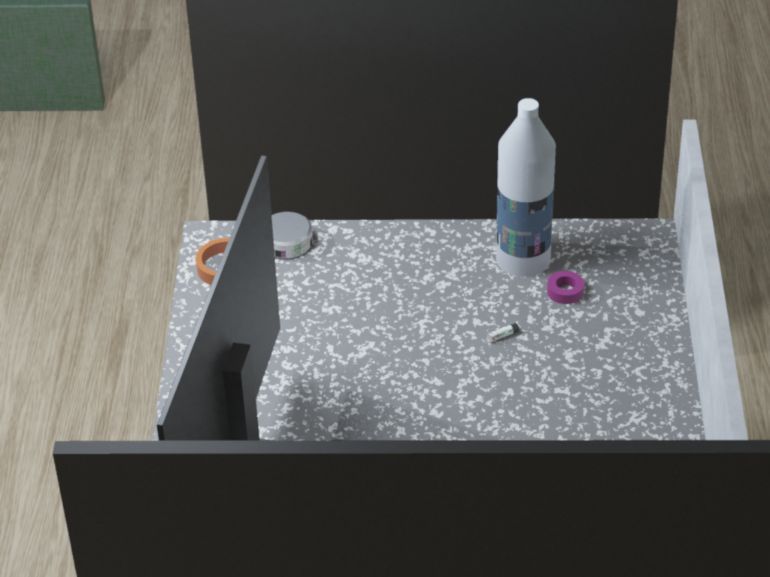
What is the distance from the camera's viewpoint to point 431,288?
123.99 inches

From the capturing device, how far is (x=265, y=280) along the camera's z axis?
9.257ft

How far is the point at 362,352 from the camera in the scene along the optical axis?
3.041 metres

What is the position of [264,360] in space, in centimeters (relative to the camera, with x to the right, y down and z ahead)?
(-17.6, 10.5, 287.1)

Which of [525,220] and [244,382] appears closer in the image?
[244,382]

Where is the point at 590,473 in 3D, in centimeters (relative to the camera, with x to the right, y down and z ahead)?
(23.3, 21.0, 222.8)

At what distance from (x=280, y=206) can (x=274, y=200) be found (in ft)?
0.054

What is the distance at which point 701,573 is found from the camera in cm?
234.0

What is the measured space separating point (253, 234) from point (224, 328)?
0.559 feet

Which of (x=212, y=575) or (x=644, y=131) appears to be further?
(x=644, y=131)

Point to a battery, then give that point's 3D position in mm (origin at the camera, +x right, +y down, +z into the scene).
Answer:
[503,332], at (184, 68, 3050)

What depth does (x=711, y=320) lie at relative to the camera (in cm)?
281.9

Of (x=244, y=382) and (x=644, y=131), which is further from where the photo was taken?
(x=644, y=131)

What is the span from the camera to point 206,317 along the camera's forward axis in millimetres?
2504

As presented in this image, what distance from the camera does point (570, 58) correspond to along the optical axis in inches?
136.17

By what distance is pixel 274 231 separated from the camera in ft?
10.530

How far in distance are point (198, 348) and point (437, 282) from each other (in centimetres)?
75.5

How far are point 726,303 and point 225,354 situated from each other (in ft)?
5.717
